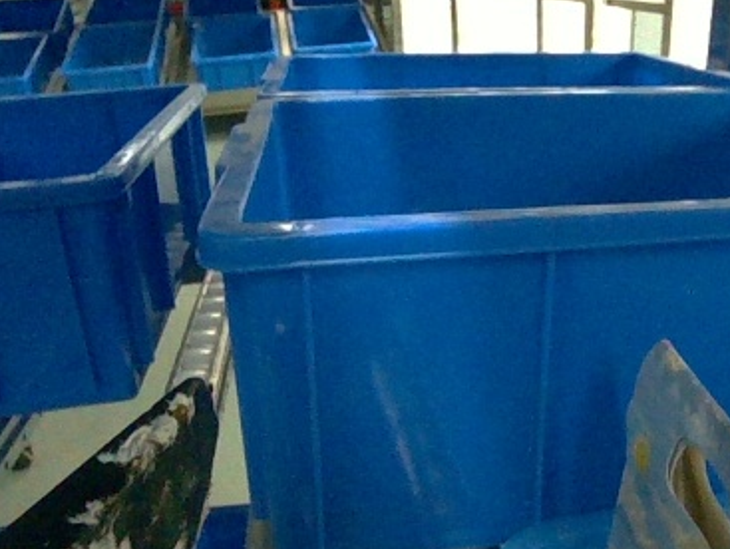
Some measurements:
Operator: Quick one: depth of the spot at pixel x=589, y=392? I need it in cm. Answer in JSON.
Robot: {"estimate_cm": 35.6}
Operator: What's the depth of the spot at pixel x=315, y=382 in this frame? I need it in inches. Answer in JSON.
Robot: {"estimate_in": 13.4}
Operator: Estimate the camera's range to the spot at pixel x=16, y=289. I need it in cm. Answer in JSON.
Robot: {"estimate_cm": 57.6}
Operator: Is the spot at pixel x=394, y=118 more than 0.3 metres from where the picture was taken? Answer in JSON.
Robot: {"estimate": true}
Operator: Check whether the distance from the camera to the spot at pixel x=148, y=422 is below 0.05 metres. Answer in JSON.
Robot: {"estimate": false}
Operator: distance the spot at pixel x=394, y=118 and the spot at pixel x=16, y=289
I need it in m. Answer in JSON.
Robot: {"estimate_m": 0.295}
